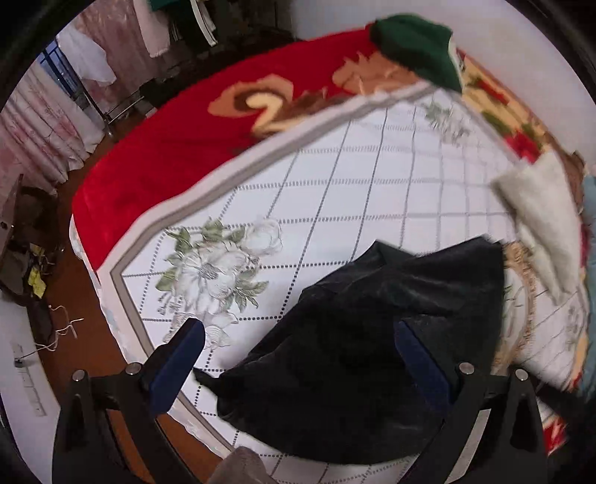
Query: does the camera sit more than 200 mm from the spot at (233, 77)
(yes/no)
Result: Yes.
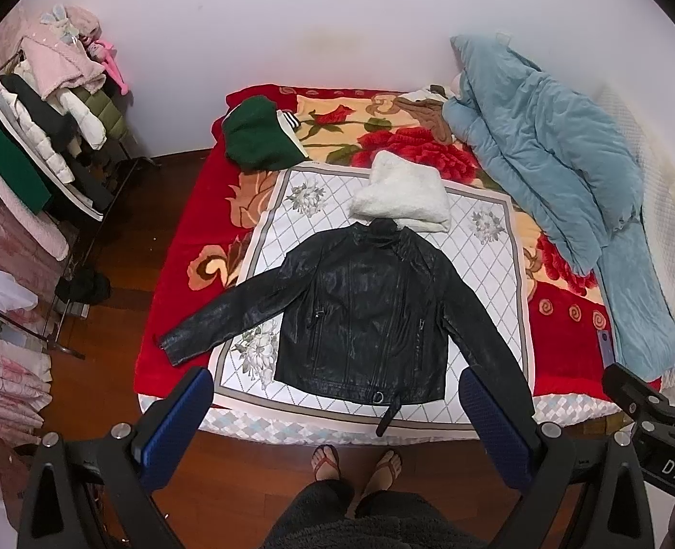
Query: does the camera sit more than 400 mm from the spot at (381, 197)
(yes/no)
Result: Yes.
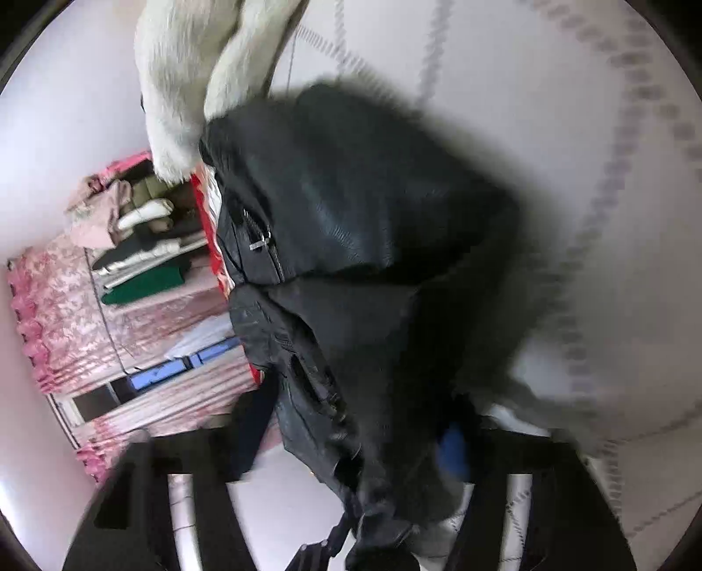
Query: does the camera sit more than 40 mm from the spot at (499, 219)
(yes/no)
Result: Yes.
